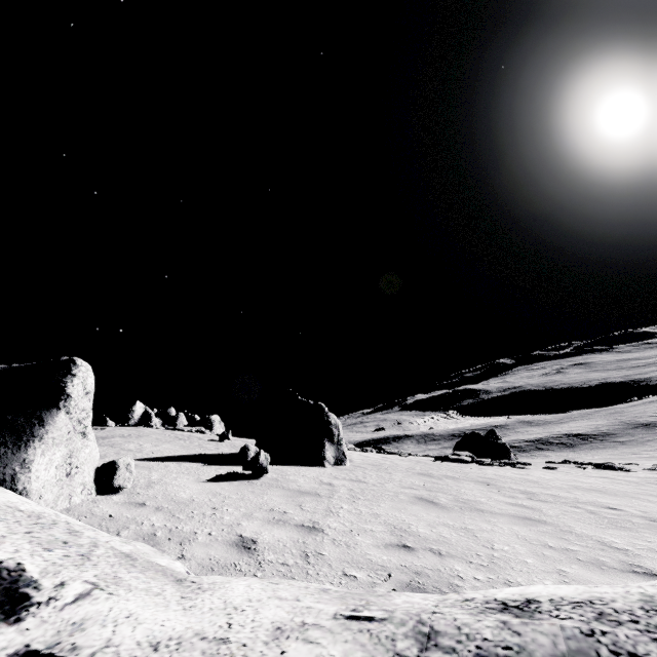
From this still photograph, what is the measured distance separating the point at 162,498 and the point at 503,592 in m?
5.89

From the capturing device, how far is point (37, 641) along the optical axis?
1.60 metres

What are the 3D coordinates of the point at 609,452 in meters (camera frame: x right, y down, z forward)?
(35.15, 15.49, 41.12)

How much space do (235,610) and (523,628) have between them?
151 centimetres

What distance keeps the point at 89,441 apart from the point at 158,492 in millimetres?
1561

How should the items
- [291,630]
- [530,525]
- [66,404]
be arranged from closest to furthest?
1. [291,630]
2. [66,404]
3. [530,525]

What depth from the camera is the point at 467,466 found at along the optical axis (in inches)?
564

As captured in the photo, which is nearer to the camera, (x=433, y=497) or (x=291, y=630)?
(x=291, y=630)

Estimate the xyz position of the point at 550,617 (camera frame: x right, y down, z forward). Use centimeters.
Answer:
(109, 142, 161)

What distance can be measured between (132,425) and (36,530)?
3487 cm

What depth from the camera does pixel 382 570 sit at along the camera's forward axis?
12.4 feet

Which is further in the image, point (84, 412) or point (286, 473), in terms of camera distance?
point (286, 473)

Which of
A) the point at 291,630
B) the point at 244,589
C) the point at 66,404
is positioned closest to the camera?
the point at 291,630

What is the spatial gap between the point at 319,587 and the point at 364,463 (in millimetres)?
11475

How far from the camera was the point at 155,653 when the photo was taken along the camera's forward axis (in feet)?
4.95

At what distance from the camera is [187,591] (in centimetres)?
211

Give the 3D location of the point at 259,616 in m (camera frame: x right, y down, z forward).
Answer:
(-0.39, 1.61, 1.83)

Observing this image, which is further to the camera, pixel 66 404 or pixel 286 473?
pixel 286 473

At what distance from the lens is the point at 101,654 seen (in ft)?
4.85

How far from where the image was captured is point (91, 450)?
5.93 m

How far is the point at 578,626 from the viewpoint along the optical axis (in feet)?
4.97

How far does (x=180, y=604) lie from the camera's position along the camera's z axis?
76.2 inches

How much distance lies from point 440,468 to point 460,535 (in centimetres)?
836
